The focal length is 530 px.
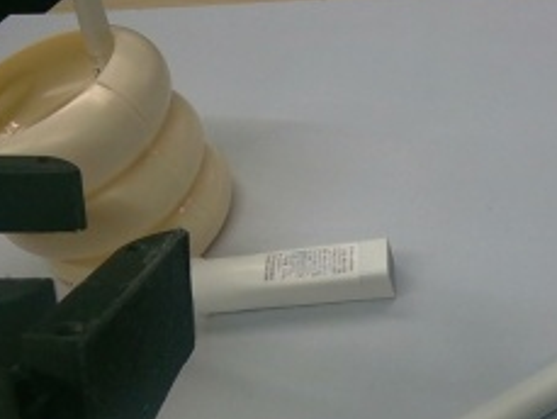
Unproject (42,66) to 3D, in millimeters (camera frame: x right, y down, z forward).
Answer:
(-112, -68, 271)

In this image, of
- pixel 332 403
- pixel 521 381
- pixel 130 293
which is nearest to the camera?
pixel 130 293

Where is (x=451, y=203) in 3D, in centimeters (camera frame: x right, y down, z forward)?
(8.0, -0.3, 23.8)

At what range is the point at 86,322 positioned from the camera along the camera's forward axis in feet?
0.23

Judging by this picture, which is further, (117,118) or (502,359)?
(117,118)

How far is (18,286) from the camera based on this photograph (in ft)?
0.35

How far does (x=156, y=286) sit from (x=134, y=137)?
0.478 ft

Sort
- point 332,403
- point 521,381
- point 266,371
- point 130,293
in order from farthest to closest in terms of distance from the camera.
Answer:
point 266,371, point 332,403, point 521,381, point 130,293

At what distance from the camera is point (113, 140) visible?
0.21 meters

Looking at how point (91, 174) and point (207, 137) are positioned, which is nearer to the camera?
point (91, 174)

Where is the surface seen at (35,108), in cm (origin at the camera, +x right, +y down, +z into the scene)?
(-11.8, -4.9, 27.7)

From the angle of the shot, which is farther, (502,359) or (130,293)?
(502,359)

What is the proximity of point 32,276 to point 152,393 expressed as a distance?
0.853 ft

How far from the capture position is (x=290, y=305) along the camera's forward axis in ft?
0.75

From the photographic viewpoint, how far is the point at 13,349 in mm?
104

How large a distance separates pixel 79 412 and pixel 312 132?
25.5 centimetres

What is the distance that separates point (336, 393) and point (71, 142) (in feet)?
0.45

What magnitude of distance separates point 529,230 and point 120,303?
0.618 feet

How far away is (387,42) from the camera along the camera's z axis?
34.3 centimetres

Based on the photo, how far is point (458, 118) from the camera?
10.74 inches

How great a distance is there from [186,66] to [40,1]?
3.610 ft

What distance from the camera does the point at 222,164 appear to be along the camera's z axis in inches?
11.01

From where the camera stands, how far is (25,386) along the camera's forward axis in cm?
6.8
